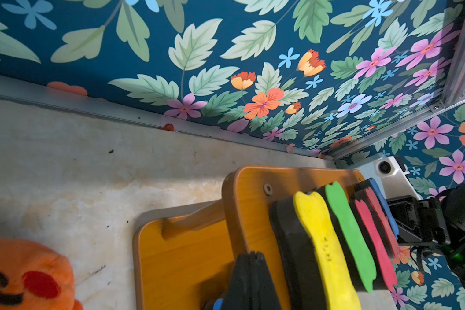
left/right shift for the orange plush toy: 12.2 cm to the left
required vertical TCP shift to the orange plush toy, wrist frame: 1.7 cm down
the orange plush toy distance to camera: 10.7 cm
